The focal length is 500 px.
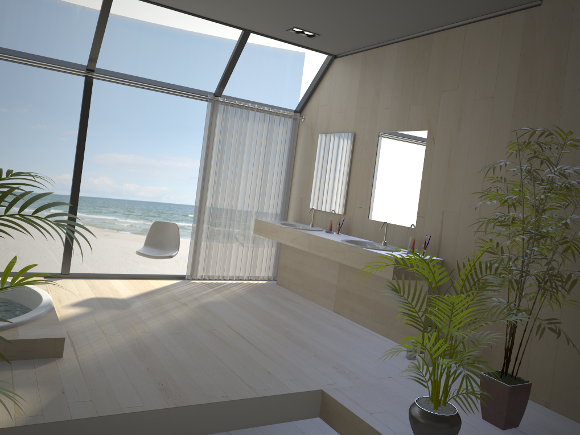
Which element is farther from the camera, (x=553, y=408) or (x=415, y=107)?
(x=415, y=107)

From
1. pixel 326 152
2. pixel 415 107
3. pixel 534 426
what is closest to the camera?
pixel 534 426

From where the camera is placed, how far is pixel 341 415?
299 cm

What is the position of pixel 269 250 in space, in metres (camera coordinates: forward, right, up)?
(6.19, -0.25, -0.40)

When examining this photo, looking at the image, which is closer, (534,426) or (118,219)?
(534,426)

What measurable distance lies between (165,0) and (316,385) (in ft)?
11.6

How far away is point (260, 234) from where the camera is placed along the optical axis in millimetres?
5780

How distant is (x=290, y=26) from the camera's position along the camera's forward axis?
481cm

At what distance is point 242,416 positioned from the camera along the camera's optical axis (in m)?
2.90

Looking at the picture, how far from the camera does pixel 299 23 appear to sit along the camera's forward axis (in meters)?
4.68

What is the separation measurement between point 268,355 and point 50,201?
499 inches

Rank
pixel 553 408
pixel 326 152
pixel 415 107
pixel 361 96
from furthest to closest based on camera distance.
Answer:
pixel 326 152
pixel 361 96
pixel 415 107
pixel 553 408

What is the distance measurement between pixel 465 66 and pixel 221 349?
116 inches

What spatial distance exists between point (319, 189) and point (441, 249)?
75.2 inches

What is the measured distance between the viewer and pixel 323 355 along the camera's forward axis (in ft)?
12.5

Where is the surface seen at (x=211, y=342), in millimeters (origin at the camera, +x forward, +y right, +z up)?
(3771, -578, -917)

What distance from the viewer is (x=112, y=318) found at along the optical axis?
4.04 metres

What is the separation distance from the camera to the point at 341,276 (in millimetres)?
5081

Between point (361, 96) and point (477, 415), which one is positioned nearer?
point (477, 415)

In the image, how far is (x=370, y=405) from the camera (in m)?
3.02

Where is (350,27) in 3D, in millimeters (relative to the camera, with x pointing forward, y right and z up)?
(4626, 566, 1778)

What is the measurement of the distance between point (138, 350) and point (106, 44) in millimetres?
13285

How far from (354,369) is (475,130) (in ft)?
6.72
